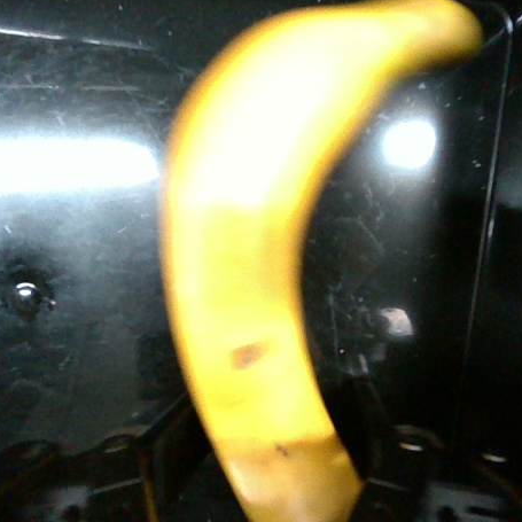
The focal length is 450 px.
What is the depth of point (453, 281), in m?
0.15
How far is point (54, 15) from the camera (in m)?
0.14
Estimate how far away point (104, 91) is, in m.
0.14
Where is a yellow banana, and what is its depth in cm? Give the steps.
Pixel: (272, 115)
Edge pixels: (223, 466), (349, 5)
Size in the image = sqrt((349 - 223)^2 + (466 - 5)^2) = 478 px
True size: about 11.7 cm
Depth = focal length * true size / size in the image = 450 * 11.7 / 478 = 11.0 cm
